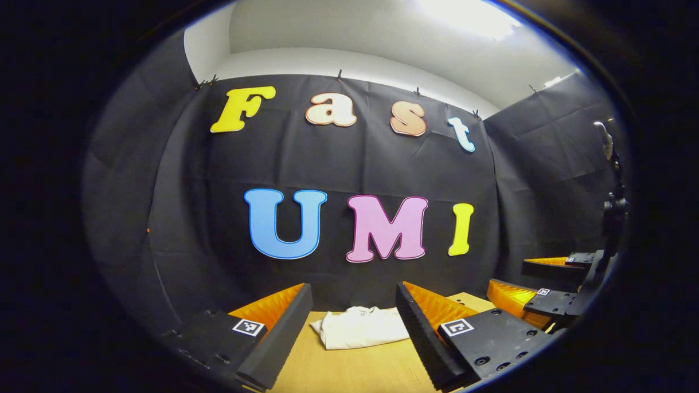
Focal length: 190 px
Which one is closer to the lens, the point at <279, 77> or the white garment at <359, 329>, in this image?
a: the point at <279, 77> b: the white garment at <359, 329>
b: the white garment at <359, 329>
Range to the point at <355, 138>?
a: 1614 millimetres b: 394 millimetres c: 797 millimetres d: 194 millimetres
c: 797 millimetres
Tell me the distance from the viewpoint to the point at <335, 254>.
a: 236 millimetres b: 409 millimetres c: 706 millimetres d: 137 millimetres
c: 706 millimetres
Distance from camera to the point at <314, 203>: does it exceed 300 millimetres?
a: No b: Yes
b: Yes
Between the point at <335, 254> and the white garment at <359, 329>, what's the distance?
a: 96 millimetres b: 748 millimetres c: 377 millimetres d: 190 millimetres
c: 377 millimetres
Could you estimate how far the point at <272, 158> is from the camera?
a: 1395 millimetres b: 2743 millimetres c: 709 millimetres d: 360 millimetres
c: 709 millimetres
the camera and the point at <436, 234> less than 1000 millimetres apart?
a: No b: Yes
b: Yes
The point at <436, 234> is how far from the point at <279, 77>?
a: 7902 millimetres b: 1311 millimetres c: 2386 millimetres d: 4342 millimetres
b: 1311 millimetres
